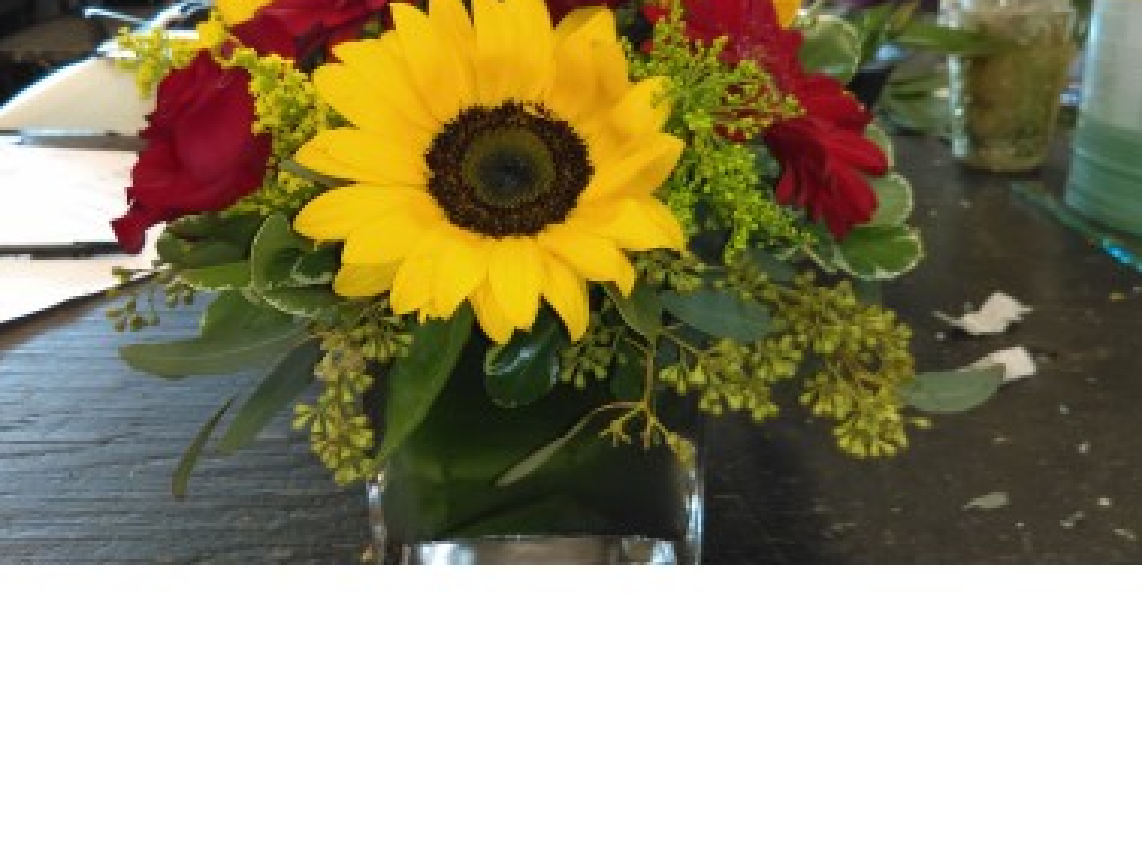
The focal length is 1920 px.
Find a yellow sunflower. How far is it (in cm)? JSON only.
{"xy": [490, 161], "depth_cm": 60.4}
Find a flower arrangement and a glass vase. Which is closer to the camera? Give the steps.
Flower arrangement: at (518, 185), depth ≈ 60.3 cm
Glass vase: at (542, 503), depth ≈ 67.4 cm
Compare the depths: 60.3 < 67.4
Closer to the camera: flower arrangement
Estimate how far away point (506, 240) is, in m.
0.593
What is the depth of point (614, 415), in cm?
66.0
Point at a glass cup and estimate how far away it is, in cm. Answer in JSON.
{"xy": [1013, 58], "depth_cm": 126.5}
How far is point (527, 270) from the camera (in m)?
0.587
